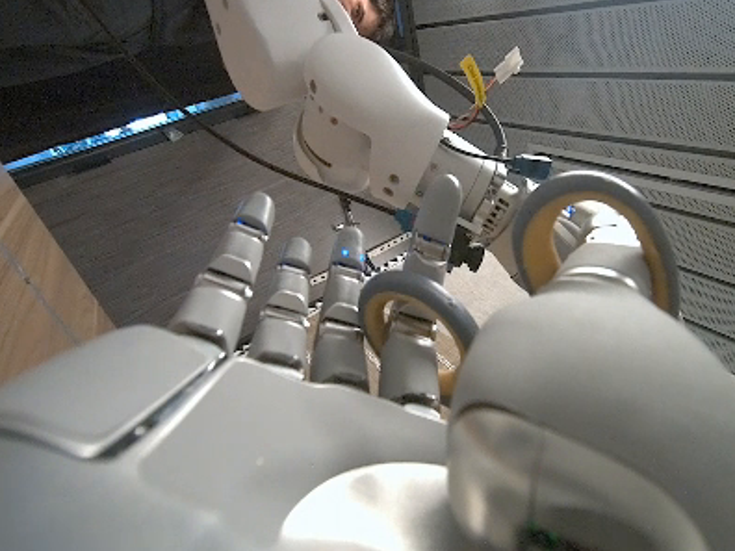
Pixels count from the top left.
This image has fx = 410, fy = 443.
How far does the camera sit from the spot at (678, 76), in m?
1.154 m

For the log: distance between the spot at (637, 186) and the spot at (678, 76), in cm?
35.2 cm

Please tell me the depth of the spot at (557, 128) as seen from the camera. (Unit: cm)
161.4 cm

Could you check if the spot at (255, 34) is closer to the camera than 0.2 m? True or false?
false

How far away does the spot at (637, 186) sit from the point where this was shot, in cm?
139.3 cm

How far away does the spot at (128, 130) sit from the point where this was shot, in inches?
69.5 in

